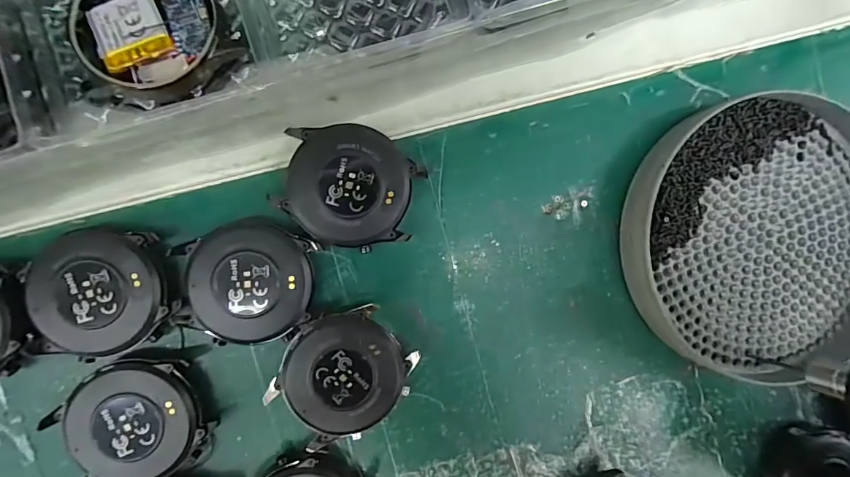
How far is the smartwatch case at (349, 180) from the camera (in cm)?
16.0
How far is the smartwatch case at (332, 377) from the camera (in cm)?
16.2
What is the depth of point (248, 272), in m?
0.150
